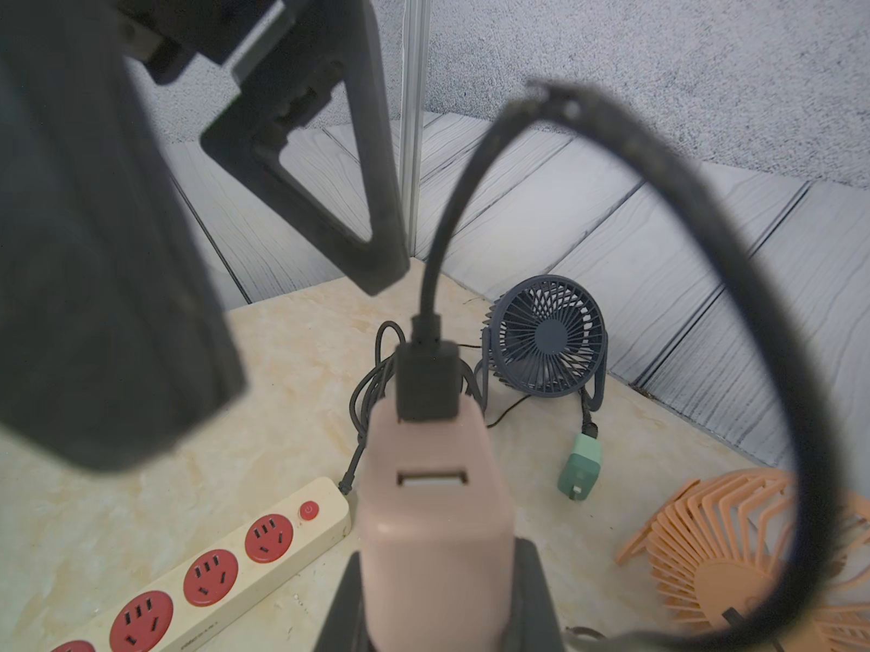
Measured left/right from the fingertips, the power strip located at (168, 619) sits 15 cm left.
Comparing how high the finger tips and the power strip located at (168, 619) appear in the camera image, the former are higher.
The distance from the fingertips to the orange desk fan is 25 cm.
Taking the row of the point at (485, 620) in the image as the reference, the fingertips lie above it.
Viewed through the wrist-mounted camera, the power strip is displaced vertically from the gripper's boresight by 17 cm down.
